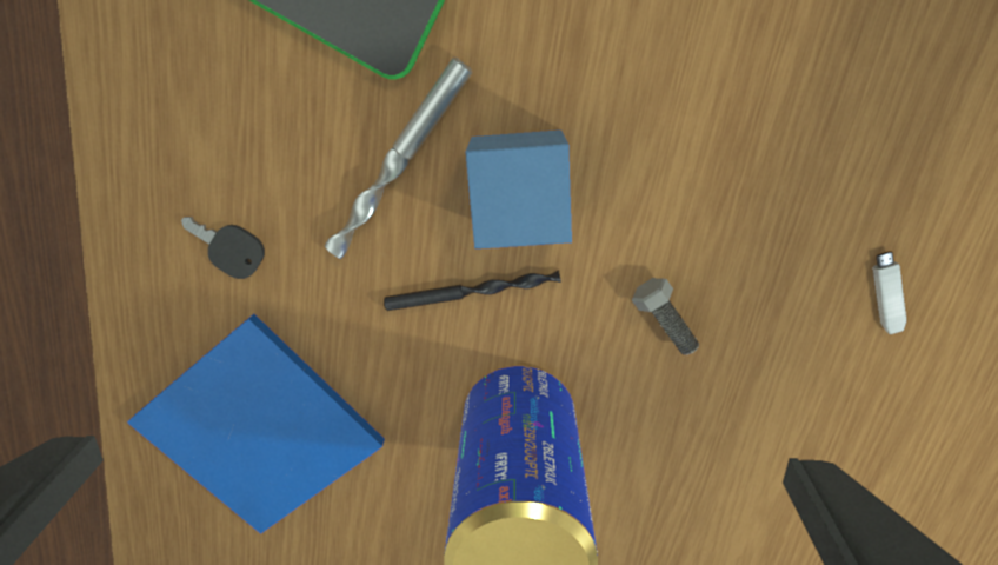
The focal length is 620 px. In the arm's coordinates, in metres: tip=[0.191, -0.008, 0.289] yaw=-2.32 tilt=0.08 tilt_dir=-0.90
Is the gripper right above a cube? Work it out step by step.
Cube: pixel (519, 188)
Spot straight below the gripper: (491, 161)
Gap right in the image ≈ 0.013 m
Gap up in the image ≈ -0.012 m
Image right, in the arm's axes = (cos(yaw), sin(yaw)) = (cos(-2.32), sin(-2.32)) = (-0.681, -0.732)
Image up, in the arm's axes = (-sin(yaw), cos(yaw)) = (0.732, -0.681)
Move = gap right * image right + gap up * image up = 0.013 * (-0.681, -0.732) + (-0.012) * (0.732, -0.681) = (-0.018, -0.001) m
New position = tip + move = (0.191, -0.008) + (-0.018, -0.001) = (0.173, -0.009) m
Length of the move = sqrt((-0.018)^2 + (-0.001)^2) = 0.018 m
Lined up (within 0.02 m)? 0.018 < 0.02, so yes
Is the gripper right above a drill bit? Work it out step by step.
Drill bit: pixel (404, 150)
Spot straight below the gripper: (491, 161)
Gap right in the image ≈ -0.045 m
Gap up in the image ≈ -0.002 m
Image right, in the arm's axes = (cos(yaw), sin(yaw)) = (cos(-2.32), sin(-2.32)) = (-0.681, -0.732)
Image up, in the arm's axes = (-sin(yaw), cos(yaw)) = (0.732, -0.681)
Move = gap right * image right + gap up * image up = -0.045 * (-0.681, -0.732) + (-0.002) * (0.732, -0.681) = (0.029, 0.034) m
New position = tip + move = (0.191, -0.008) + (0.029, 0.034) = (0.220, 0.026) m
Length of the move = sqrt(0.029^2 + 0.034^2) = 0.045 m
Lined up (within 0.02 m)? 0.045 >= 0.02, so no
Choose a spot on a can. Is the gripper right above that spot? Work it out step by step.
Can: pixel (519, 476)
Spot straight below the gripper: (491, 161)
Gap right in the image ≈ 0.015 m
Gap up in the image ≈ -0.126 m
Image right, in the arm's axes = (cos(yaw), sin(yaw)) = (cos(-2.32), sin(-2.32)) = (-0.681, -0.732)
Image up, in the arm's axes = (-sin(yaw), cos(yaw)) = (0.732, -0.681)
Move = gap right * image right + gap up * image up = 0.015 * (-0.681, -0.732) + (-0.126) * (0.732, -0.681) = (-0.102, 0.075) m
New position = tip + move = (0.191, -0.008) + (-0.102, 0.075) = (0.089, 0.067) m
Length of the move = sqrt((-0.102)^2 + 0.075^2) = 0.127 m
Lined up (within 0.02 m)? 0.127 >= 0.02, so no
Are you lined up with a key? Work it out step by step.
Key: pixel (230, 247)
Spot straight below the gripper: (491, 161)
Gap right in the image ≈ -0.144 m
Gap up in the image ≈ -0.057 m
Image right, in the arm's axes = (cos(yaw), sin(yaw)) = (cos(-2.32), sin(-2.32)) = (-0.681, -0.732)
Image up, in the arm's axes = (-sin(yaw), cos(yaw)) = (0.732, -0.681)
Move = gap right * image right + gap up * image up = -0.144 * (-0.681, -0.732) + (-0.057) * (0.732, -0.681) = (0.056, 0.144) m
New position = tip + move = (0.191, -0.008) + (0.056, 0.144) = (0.247, 0.136) m
Length of the move = sqrt(0.056^2 + 0.144^2) = 0.155 m
Lined up (within 0.02 m)? 0.155 >= 0.02, so no
